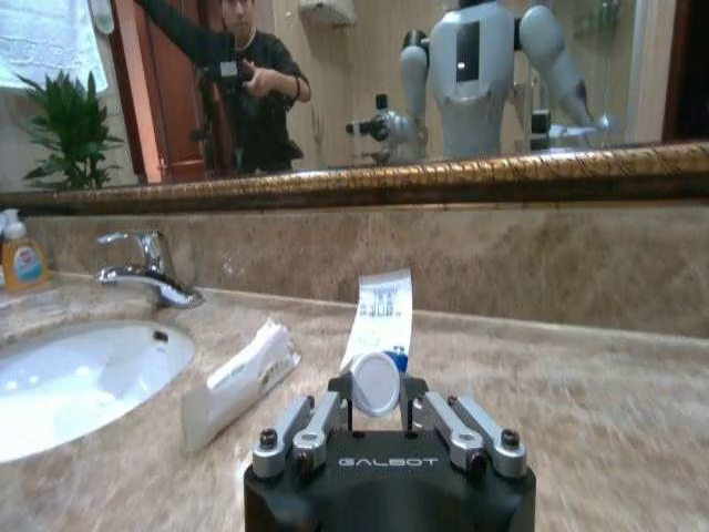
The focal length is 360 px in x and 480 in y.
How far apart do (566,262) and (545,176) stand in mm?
90

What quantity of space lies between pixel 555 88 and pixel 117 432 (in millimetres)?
1325

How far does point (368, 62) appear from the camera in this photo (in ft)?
9.450

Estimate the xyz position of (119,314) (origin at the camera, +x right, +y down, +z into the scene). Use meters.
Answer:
(-0.499, 0.060, 0.746)

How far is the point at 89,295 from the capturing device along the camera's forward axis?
2.765ft

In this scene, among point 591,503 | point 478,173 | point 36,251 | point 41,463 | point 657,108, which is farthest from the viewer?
point 657,108

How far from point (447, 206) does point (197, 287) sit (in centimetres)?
55.7

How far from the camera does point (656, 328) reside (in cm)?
44.4

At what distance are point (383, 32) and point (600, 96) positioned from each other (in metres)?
1.584

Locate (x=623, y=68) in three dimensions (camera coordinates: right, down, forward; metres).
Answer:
(1.735, -1.022, 2.353)

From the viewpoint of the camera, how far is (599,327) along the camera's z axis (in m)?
0.471

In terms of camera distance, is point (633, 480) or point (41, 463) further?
point (41, 463)

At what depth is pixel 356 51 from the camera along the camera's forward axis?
2917mm

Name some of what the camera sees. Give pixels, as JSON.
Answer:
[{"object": "tube", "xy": [382, 313]}]

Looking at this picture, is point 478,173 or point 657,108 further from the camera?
point 657,108

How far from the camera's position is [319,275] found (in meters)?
0.651

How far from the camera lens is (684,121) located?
1244mm

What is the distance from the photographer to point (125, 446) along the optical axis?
378 mm
